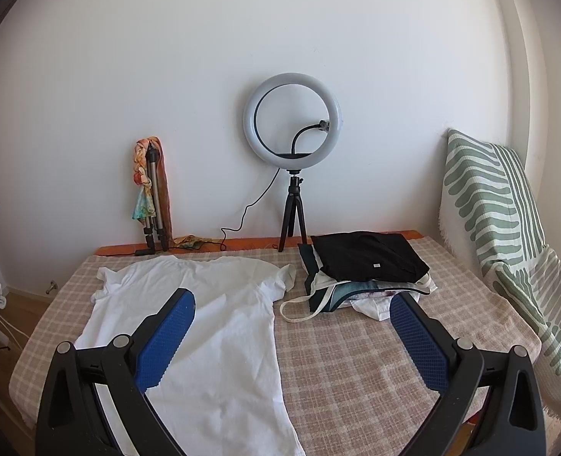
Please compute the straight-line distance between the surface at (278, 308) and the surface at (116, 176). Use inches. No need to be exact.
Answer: About 24 inches.
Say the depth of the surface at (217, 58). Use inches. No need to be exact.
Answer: About 20 inches.
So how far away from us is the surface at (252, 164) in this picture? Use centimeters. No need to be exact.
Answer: About 64 centimeters.
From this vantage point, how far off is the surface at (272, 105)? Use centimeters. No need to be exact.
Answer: About 58 centimeters.
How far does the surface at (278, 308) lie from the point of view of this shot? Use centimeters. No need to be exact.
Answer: About 45 centimeters.
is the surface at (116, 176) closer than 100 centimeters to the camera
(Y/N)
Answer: Y.
